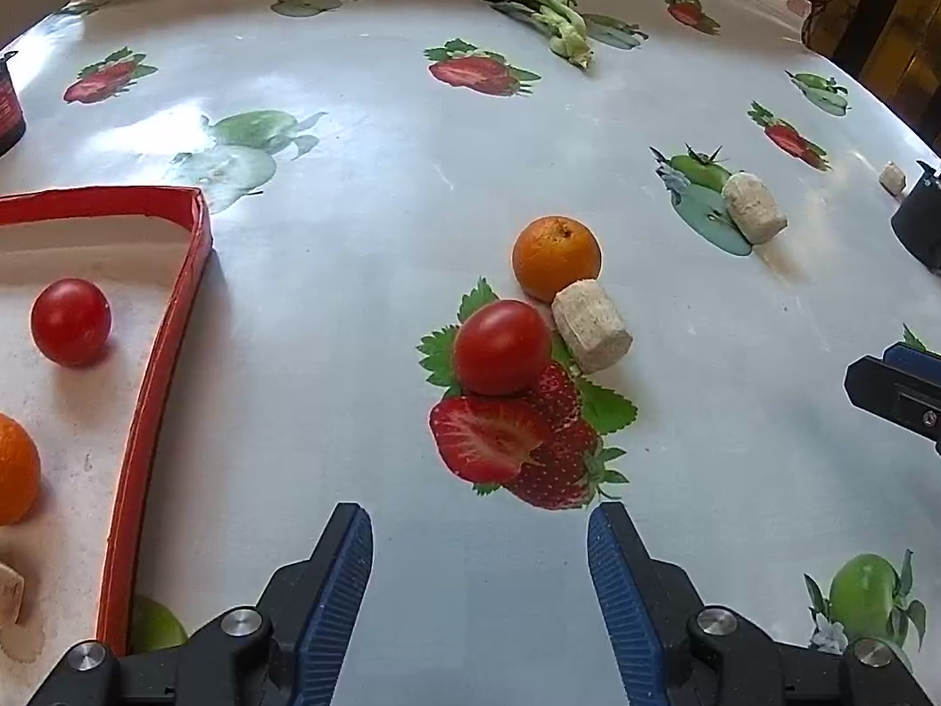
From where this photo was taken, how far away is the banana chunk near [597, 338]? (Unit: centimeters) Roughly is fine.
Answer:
The depth is 19cm.
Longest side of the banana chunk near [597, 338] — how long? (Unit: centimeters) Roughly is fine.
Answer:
It comes to about 3cm.
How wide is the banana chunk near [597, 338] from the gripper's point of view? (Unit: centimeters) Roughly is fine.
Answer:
It measures about 2cm.
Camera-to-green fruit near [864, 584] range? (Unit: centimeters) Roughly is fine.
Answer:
17cm, roughly.
